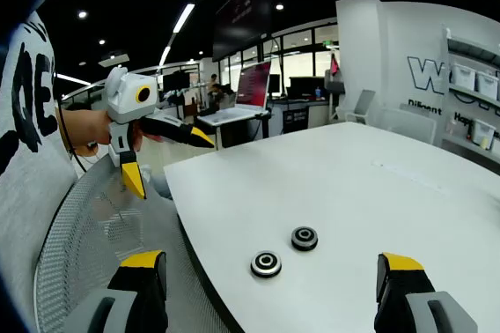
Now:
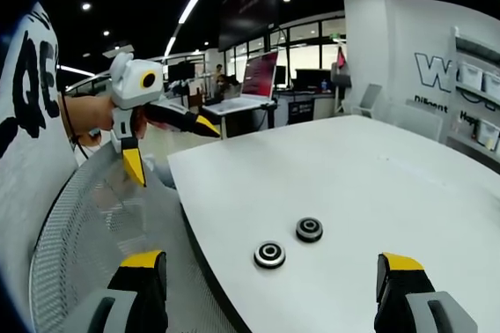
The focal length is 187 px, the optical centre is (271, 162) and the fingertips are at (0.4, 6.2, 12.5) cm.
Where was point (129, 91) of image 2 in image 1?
[125, 105]
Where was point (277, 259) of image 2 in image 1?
[273, 268]
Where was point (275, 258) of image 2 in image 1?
[271, 267]
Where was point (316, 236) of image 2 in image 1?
[311, 245]
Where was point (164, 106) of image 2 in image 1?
[159, 119]
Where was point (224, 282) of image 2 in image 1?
[221, 291]
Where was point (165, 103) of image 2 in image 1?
[159, 116]
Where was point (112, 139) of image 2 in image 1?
[109, 152]
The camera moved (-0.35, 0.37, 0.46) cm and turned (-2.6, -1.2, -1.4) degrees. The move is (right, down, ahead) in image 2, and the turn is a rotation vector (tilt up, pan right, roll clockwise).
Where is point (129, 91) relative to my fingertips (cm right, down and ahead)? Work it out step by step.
In image 1: (125, 105)
Lens distortion: too large to triangulate
Depth ≈ 18.2 cm
Right of the camera ≈ -18.9 cm
Down from the camera ≈ -9.5 cm
Offset = (right, down, depth) − fingertips = (-18.9, -9.5, 18.2) − (0.4, 6.2, 12.5) = (-19.3, -15.7, 5.7) cm
Is that point where the fingertips would close? no
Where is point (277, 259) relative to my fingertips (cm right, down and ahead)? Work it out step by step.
In image 1: (273, 268)
Lens distortion: too large to triangulate
Depth ≈ 22.5 cm
Right of the camera ≈ 0.8 cm
Down from the camera ≈ 12.8 cm
Offset = (right, down, depth) − fingertips = (0.8, 12.8, 22.5) − (0.4, 6.2, 12.5) = (0.4, 6.6, 10.0) cm
Is that point where the fingertips would close? no
